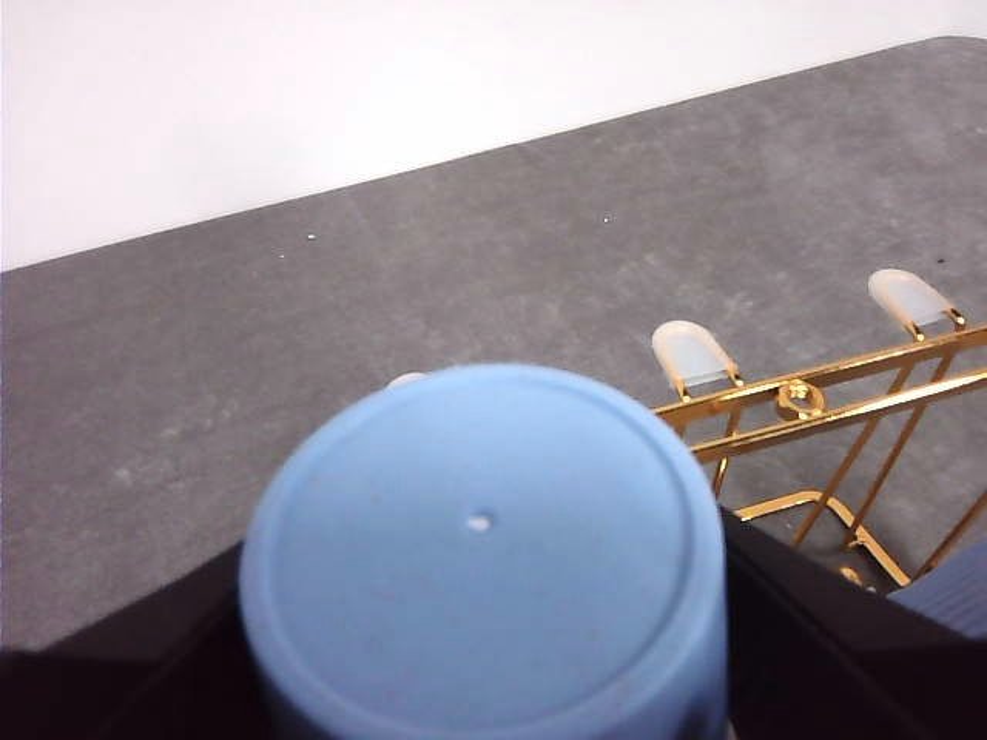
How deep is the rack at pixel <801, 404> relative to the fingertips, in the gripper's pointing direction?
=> About 4.0 centimeters
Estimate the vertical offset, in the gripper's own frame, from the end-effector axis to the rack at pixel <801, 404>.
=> Up: 0.5 centimeters
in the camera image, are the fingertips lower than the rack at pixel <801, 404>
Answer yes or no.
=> Yes
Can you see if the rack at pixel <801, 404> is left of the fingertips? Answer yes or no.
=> No
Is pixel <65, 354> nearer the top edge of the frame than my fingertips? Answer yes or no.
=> Yes
